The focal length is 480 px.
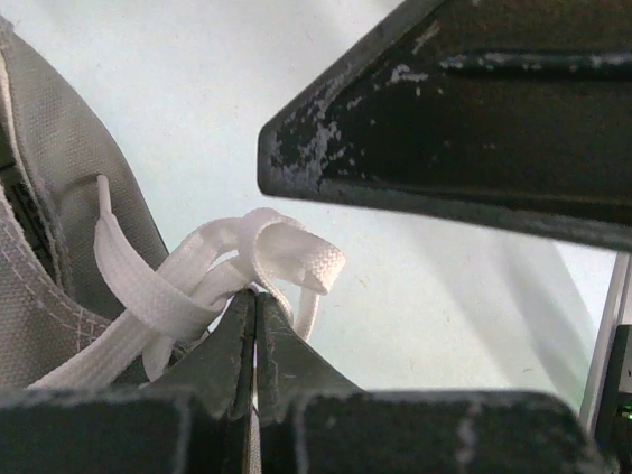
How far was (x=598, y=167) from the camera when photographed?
72mm

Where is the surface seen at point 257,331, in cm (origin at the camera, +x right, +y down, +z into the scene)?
(-1.4, 2.2, 11.0)

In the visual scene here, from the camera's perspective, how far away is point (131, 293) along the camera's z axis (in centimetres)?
10.1

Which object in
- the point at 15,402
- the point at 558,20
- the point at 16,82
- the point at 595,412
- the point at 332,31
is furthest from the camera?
the point at 595,412

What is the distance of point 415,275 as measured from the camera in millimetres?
278

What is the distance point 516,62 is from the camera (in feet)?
0.233

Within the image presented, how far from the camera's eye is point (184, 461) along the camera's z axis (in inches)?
1.26

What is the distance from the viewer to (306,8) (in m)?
0.256

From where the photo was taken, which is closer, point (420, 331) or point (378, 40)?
point (378, 40)

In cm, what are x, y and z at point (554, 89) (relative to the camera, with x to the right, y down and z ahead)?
(3.3, -2.1, 7.1)

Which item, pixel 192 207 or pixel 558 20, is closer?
pixel 558 20

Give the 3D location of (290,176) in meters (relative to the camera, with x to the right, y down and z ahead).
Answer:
(-0.005, -0.010, 0.084)

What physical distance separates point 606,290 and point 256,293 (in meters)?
0.448

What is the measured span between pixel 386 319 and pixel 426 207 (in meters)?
0.182

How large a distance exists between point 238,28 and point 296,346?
0.173 metres

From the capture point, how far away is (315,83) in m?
0.079

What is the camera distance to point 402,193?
8.0cm

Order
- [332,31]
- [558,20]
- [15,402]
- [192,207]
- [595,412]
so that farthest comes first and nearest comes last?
1. [595,412]
2. [332,31]
3. [192,207]
4. [558,20]
5. [15,402]

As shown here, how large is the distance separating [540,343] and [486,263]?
0.278ft

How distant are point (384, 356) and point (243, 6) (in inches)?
7.25

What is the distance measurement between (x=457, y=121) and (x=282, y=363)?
5.1 cm

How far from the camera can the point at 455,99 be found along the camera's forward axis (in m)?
0.074
